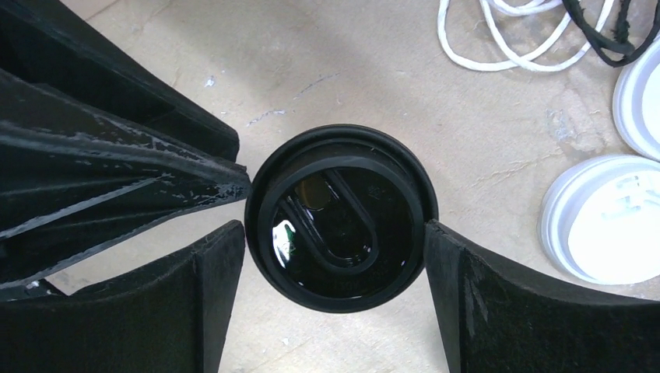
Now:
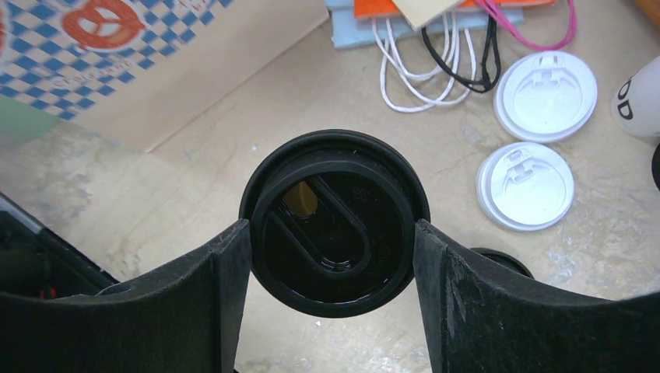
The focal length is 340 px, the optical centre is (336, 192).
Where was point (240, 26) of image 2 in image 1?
out of view
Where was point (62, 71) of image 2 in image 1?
out of view
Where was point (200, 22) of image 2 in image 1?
out of view
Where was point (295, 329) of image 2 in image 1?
[255, 343]
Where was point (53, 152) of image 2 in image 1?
out of view
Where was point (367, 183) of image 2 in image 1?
moved
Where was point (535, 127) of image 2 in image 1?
out of view
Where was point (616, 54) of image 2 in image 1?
out of view
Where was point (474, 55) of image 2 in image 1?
out of view
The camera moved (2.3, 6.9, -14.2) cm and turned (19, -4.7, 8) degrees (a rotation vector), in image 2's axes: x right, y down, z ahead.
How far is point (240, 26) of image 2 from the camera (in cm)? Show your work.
Match in image 1: out of view, so can't triangulate
Depth ≈ 33.2 cm
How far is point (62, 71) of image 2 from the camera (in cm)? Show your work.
Match in image 1: out of view, so can't triangulate
Depth ≈ 27.1 cm
